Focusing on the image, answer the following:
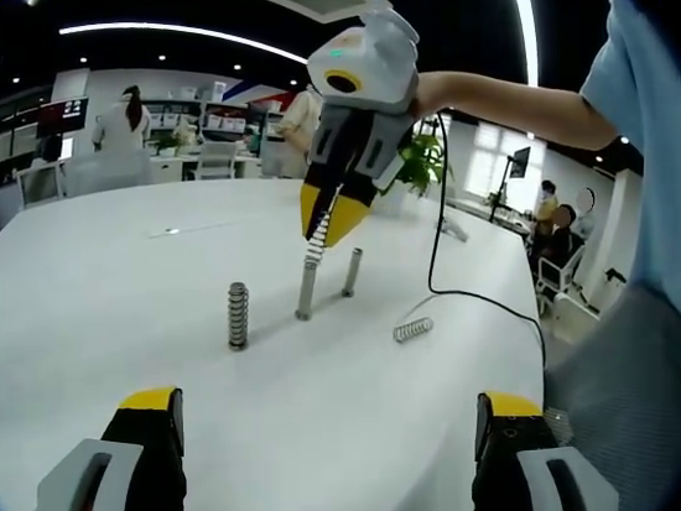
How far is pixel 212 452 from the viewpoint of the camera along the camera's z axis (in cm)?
10.5

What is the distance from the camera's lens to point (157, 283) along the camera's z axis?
24.6cm

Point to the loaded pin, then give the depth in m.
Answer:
(238, 317), 0.181 m

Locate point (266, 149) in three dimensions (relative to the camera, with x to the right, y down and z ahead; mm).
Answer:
(-753, -1114, 2480)

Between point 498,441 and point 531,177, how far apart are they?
563.8 centimetres

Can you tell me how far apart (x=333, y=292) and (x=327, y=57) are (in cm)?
25.1

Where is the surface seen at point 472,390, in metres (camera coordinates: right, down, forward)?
(0.121, 0.120, 0.192)

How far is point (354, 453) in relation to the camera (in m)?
0.127

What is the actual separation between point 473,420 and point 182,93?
20.056ft

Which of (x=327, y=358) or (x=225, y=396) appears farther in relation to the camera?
(x=327, y=358)

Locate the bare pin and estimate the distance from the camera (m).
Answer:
[352, 271], 0.303 m

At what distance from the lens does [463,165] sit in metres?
4.834

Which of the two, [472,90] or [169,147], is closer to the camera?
[472,90]

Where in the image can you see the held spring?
(311, 255)

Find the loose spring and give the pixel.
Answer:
[412, 329]

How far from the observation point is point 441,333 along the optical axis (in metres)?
0.273

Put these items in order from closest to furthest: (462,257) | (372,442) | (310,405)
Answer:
(372,442) < (310,405) < (462,257)

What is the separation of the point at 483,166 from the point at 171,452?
5.772 metres

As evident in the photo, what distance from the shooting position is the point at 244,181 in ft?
3.534

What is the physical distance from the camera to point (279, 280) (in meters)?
0.316

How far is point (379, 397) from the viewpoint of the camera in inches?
6.90
